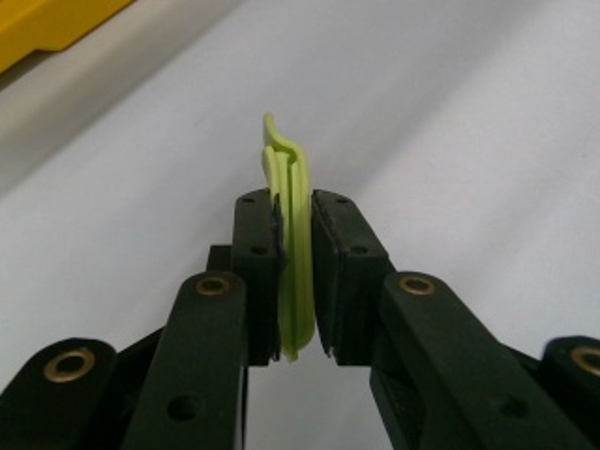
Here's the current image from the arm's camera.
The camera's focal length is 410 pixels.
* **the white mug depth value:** white mug not found
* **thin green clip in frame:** 1
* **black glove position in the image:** not found
